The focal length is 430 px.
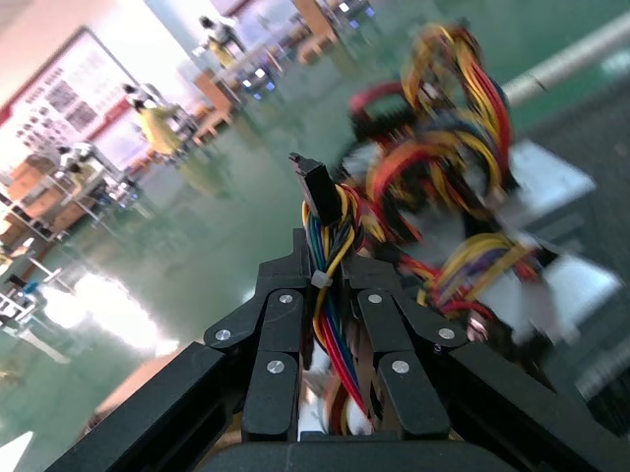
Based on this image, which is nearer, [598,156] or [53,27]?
[598,156]

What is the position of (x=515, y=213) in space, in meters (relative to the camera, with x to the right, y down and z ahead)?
(0.145, -0.016, 0.318)

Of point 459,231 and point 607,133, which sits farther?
point 607,133

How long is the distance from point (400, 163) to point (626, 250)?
239 millimetres

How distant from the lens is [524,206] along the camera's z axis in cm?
31.8

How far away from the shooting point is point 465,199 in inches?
13.63

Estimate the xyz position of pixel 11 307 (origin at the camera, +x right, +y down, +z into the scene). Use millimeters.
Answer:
(-4642, 1089, 6268)

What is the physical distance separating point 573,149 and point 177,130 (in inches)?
297.80

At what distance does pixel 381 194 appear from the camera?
32.8 cm

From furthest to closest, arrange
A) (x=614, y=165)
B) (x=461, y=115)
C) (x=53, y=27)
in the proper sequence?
(x=53, y=27), (x=614, y=165), (x=461, y=115)

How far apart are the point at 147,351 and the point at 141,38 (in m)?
5.823

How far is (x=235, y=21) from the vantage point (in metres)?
6.741

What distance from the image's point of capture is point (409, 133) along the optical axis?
31.9 centimetres

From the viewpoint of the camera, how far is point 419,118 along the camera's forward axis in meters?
0.339

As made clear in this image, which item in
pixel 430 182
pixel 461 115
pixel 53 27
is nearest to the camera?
pixel 461 115

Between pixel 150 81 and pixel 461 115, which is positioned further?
pixel 150 81

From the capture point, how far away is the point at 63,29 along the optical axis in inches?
262.98

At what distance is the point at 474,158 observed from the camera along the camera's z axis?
30.5cm

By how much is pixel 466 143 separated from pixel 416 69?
88 mm

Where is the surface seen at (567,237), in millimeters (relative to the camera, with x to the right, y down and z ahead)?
(180, 1, 315)

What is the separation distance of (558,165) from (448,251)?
0.335 feet

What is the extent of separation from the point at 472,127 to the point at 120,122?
8129 mm

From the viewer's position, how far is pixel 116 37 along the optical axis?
6.723 metres
